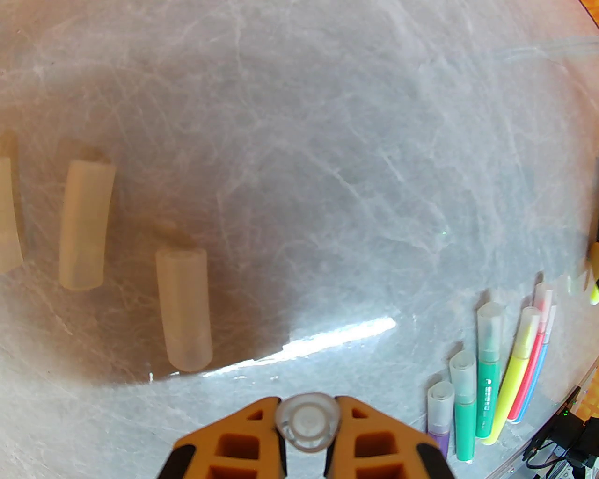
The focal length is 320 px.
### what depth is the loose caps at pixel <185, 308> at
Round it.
3 in

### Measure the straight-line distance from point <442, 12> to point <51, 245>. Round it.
7 in

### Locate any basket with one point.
I don't see the basket anywhere in the frame.

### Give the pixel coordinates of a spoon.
The camera can't see the spoon from here.

